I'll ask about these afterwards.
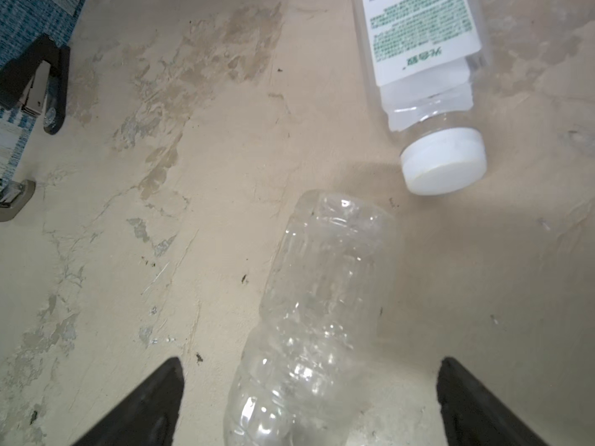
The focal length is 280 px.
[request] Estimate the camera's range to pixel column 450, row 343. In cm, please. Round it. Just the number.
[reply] 15
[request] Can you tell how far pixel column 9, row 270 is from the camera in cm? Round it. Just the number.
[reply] 38
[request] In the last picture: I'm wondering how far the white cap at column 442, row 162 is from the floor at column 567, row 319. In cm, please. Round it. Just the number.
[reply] 9
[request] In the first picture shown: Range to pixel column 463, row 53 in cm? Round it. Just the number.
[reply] 14
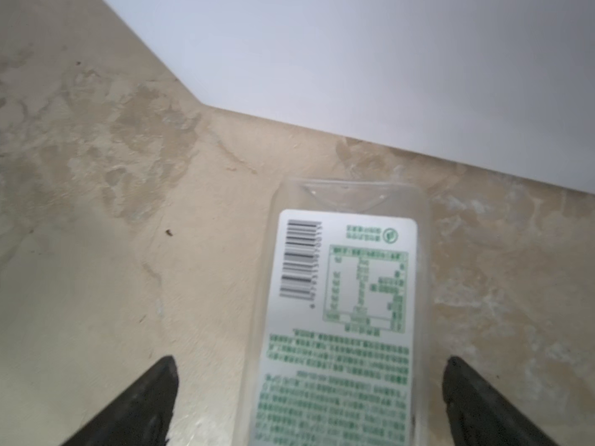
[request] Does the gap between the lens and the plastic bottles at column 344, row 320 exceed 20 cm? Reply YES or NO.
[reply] NO
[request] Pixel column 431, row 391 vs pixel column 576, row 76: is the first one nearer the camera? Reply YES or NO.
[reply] NO
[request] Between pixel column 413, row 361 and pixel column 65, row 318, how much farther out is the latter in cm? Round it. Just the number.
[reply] 9
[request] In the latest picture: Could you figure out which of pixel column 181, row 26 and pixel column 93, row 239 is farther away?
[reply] pixel column 93, row 239
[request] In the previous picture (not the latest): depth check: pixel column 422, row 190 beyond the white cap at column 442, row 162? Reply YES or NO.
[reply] YES
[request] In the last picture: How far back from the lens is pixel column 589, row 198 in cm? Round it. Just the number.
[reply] 12
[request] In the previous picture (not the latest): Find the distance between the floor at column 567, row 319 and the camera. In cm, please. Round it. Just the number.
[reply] 13
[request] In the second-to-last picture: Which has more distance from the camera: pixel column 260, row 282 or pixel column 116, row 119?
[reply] pixel column 116, row 119
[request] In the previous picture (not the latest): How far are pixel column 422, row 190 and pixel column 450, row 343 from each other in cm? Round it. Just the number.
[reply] 8
